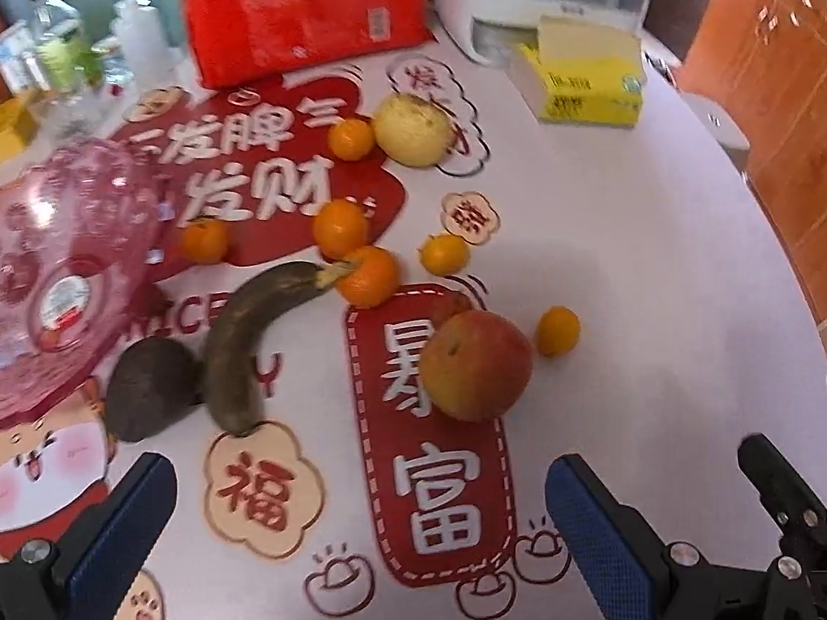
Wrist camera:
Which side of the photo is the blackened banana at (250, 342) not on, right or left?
Right
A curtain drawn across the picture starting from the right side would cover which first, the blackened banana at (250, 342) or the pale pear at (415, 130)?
The pale pear
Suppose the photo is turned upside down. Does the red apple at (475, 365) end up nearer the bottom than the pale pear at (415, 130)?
No
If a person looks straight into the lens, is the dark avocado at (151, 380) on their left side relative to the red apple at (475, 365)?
No
